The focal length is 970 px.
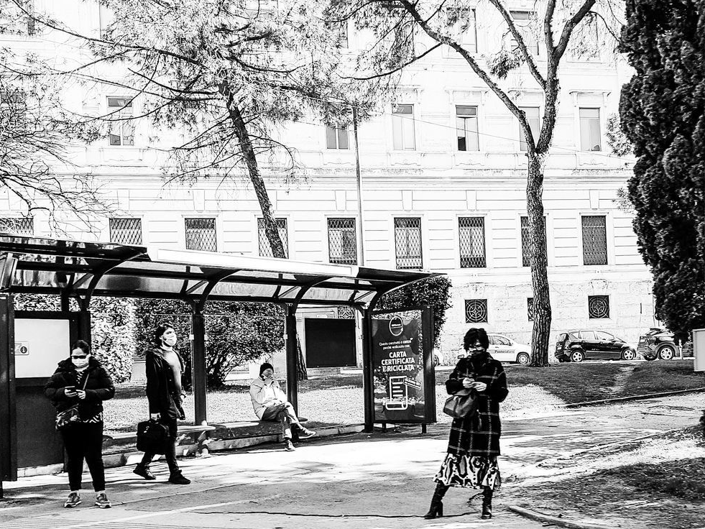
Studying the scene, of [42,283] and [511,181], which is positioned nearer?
[42,283]

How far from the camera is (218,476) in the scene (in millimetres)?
11597

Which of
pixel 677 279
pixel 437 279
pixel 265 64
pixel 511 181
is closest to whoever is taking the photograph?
pixel 677 279

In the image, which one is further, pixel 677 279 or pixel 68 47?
pixel 68 47

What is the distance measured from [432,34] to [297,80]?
593 cm

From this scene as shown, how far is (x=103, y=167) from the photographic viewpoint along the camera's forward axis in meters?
37.8

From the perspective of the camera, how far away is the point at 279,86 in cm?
2129

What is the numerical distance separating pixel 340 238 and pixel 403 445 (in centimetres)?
2775

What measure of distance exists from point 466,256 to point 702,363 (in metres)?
35.5

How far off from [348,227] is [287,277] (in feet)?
88.6

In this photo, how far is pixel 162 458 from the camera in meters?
13.1

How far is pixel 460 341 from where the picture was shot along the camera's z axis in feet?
135

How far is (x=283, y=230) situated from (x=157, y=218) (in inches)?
205

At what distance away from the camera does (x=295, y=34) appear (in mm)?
21324

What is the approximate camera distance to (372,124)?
4160cm

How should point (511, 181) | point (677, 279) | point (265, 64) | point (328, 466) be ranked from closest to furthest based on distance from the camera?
point (677, 279), point (328, 466), point (265, 64), point (511, 181)

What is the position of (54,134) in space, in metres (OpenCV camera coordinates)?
(-5.36, -2.33, 17.39)

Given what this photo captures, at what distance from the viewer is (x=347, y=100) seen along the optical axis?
73.4 feet

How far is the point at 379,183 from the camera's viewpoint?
41.5 meters

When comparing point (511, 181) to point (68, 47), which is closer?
point (68, 47)

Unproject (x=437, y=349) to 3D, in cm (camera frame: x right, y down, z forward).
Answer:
(308, 310, 3553)

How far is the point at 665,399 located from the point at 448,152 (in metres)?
23.5

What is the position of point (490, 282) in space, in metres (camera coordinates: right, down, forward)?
(6.02, 0.77, 42.63)
